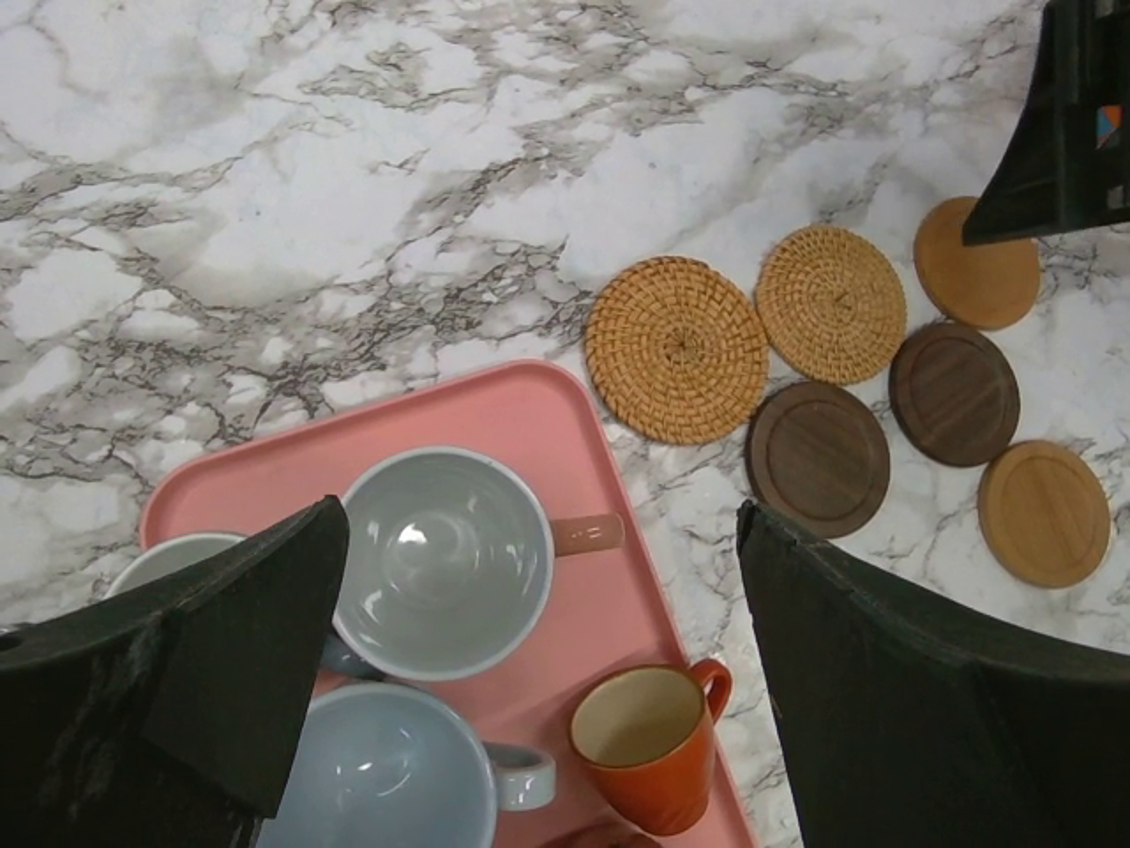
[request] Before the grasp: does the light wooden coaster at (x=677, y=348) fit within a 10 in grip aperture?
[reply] yes
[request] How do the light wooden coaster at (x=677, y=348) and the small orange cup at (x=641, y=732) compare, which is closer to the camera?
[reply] the small orange cup
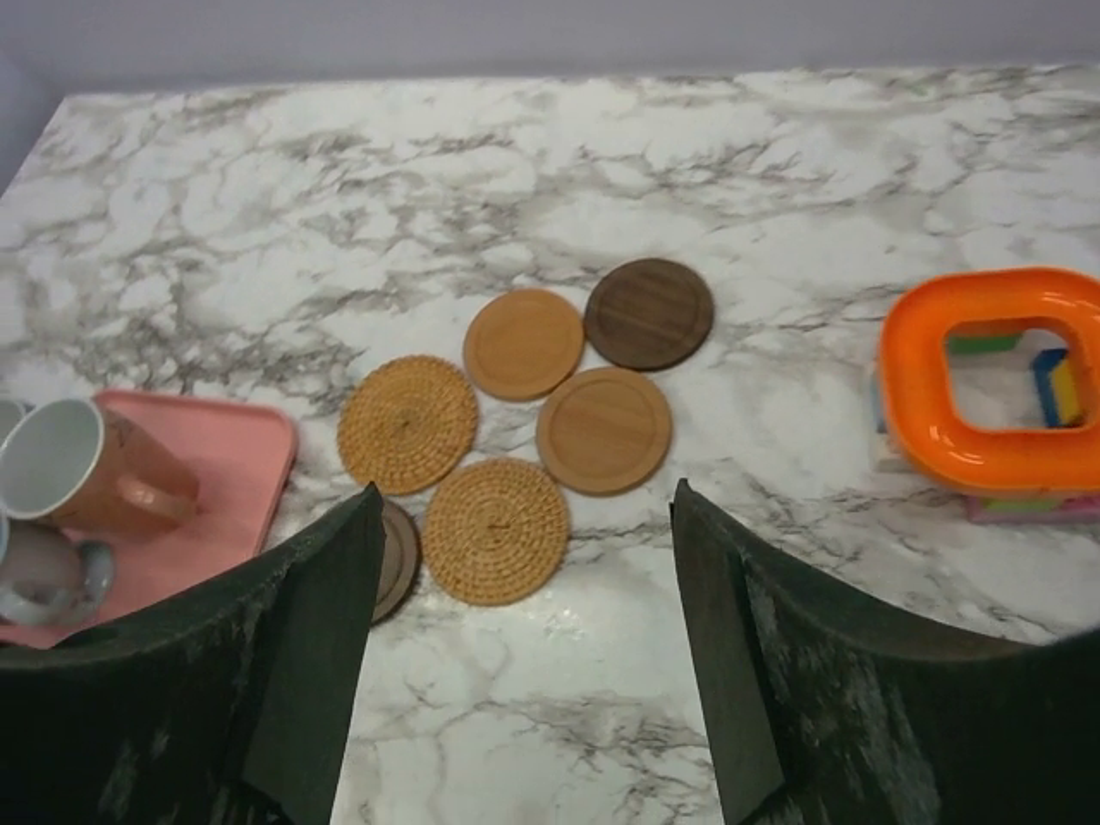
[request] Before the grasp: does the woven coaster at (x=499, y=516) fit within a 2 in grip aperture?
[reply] no
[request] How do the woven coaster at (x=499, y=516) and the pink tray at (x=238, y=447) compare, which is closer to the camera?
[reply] the woven coaster
